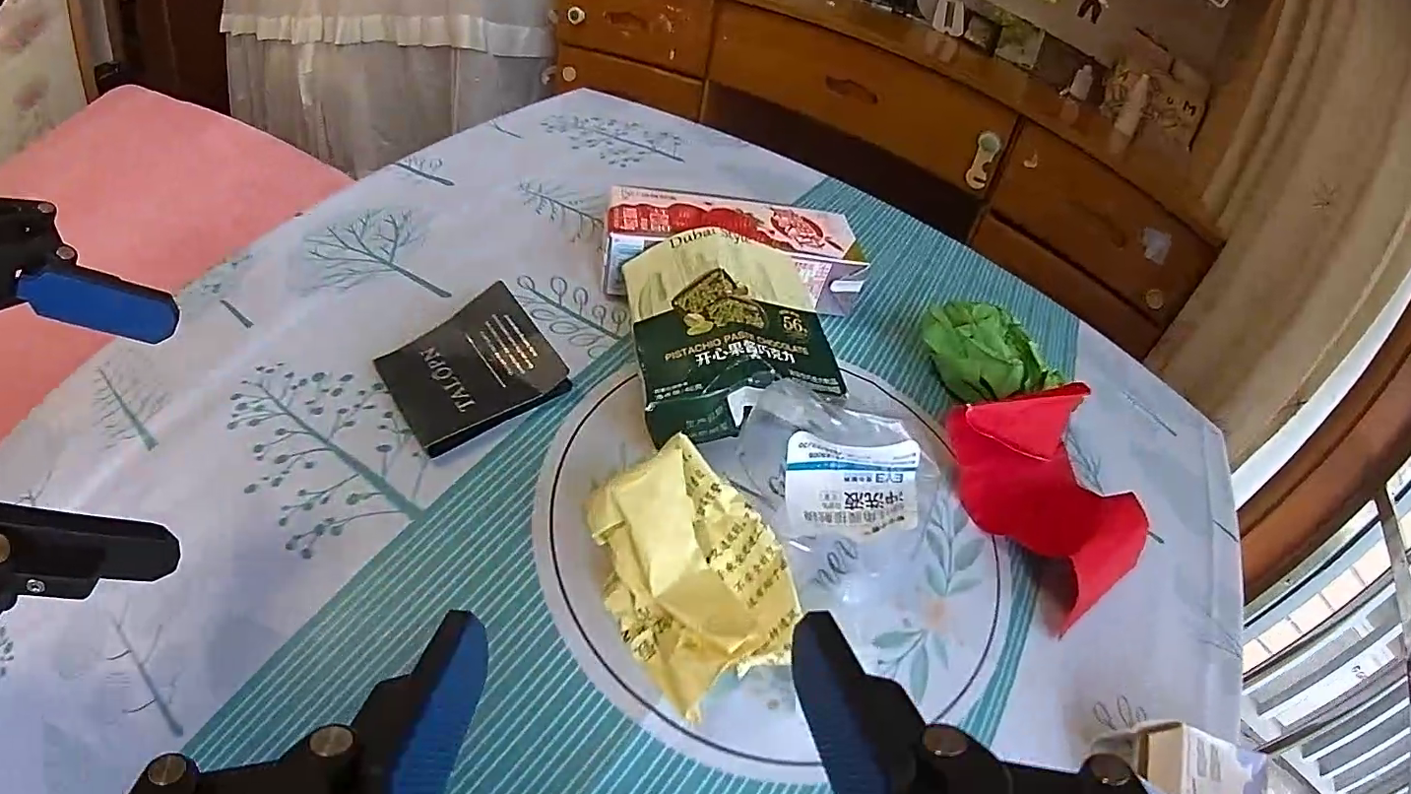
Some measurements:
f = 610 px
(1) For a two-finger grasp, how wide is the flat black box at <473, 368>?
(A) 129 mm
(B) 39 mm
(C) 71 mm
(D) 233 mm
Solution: (C)
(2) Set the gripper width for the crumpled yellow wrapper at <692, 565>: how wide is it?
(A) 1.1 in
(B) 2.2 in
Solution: (B)
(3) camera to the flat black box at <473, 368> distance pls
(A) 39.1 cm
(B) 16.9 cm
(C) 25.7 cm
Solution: (C)
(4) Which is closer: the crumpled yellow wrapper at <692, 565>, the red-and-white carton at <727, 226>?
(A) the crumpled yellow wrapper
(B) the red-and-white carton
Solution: (A)
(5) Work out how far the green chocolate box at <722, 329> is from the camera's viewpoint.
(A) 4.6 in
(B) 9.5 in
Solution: (B)
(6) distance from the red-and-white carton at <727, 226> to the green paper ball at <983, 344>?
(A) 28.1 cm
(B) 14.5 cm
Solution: (B)
